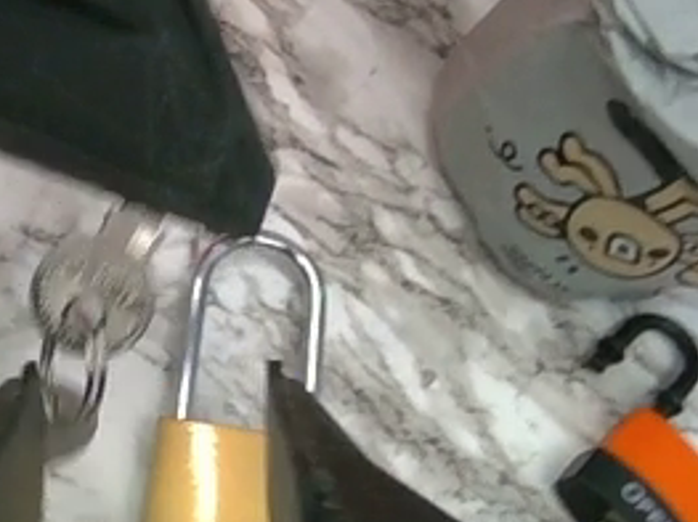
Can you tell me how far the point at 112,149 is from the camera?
0.142 meters

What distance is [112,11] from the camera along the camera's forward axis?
0.137m

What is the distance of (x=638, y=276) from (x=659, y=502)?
7.2cm

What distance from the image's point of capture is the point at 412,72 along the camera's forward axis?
404 millimetres

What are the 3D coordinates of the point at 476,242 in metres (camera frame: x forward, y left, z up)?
(0.387, -0.044, 0.007)

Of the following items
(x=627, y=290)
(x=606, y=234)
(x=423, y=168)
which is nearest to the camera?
(x=606, y=234)

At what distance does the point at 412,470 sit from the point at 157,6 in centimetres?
23.6

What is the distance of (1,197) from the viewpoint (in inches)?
13.13

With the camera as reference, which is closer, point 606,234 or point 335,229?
point 606,234

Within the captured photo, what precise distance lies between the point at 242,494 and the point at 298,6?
189 mm

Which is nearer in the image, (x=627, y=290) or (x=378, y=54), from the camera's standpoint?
(x=627, y=290)

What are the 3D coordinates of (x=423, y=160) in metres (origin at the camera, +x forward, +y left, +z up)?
(0.391, -0.026, 0.037)

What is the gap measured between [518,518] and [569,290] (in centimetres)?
7.9

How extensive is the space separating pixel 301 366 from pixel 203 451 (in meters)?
0.052

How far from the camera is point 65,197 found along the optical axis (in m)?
0.341

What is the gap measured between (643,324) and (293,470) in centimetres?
29.9

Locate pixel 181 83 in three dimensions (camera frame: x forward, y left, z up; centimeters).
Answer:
(14.7, 2.4, 2.5)

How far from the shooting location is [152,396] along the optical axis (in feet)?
1.076

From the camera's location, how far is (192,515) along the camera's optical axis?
0.991 feet

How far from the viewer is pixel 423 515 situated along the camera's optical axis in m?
0.097

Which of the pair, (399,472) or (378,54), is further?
(378,54)

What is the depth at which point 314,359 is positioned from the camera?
0.340 meters

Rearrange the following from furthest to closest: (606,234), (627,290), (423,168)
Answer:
(423,168) > (627,290) > (606,234)
